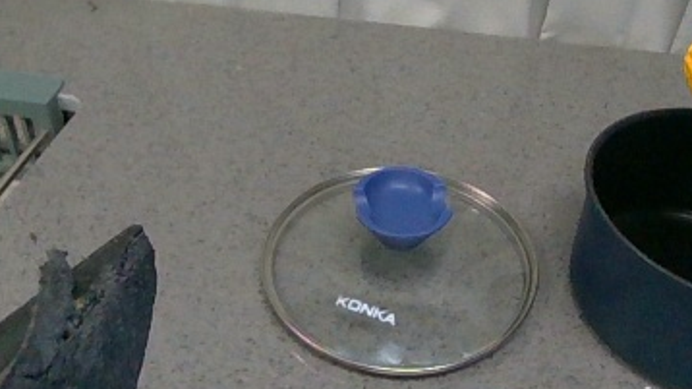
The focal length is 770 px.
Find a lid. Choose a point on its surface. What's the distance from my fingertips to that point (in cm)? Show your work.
Where the fingertips would meet: at (477, 255), depth ≈ 10.2 cm
Lid: at (406, 306), depth ≈ 45.3 cm
Ahead = object depth − fingertip depth = 45.3 − 10.2 = 35.1 cm
Right of the fingertips ≈ -0.6 cm
Down from the fingertips ≈ 9.4 cm
Distance = √(ahead² + right² + down²) = √(35.1² + (-0.6)² + 9.4²) = 36.3 cm
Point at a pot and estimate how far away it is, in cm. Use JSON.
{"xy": [660, 200], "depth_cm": 51.9}
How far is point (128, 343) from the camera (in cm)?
8.9
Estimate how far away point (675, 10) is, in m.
0.718
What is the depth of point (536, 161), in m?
0.583
